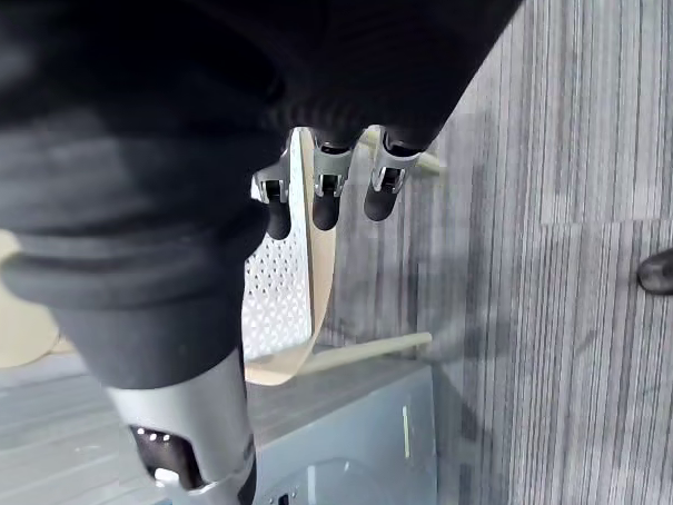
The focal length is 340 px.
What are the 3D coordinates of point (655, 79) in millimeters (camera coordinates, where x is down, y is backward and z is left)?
(-256, -515, -473)

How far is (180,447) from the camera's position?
0.207 feet

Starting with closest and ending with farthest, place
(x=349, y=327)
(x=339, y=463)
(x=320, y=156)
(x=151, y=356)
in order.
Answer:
1. (x=151, y=356)
2. (x=320, y=156)
3. (x=339, y=463)
4. (x=349, y=327)

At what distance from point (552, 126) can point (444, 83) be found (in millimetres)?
652

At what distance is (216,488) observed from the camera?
70 millimetres

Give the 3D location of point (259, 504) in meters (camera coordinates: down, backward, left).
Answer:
(0.272, -0.345, 0.083)

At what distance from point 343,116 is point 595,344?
64.6 centimetres

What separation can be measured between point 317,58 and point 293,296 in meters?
0.315

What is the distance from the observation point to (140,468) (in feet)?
1.209

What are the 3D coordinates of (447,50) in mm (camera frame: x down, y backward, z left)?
(-37, -64, -20)

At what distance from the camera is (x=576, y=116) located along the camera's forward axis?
0.576m

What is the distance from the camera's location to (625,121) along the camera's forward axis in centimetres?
53.7

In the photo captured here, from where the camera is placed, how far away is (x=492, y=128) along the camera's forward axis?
0.656 m

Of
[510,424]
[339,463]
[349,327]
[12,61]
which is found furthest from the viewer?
[349,327]

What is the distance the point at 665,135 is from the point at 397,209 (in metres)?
0.443

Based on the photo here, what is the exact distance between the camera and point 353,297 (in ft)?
2.828

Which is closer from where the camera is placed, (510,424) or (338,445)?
(338,445)

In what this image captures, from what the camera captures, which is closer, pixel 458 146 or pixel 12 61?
pixel 12 61

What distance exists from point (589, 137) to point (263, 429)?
2.157 ft

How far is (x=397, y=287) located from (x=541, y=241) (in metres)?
0.294

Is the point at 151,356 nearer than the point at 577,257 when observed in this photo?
Yes

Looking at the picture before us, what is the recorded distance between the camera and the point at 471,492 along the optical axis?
644mm

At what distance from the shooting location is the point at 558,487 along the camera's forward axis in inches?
21.93
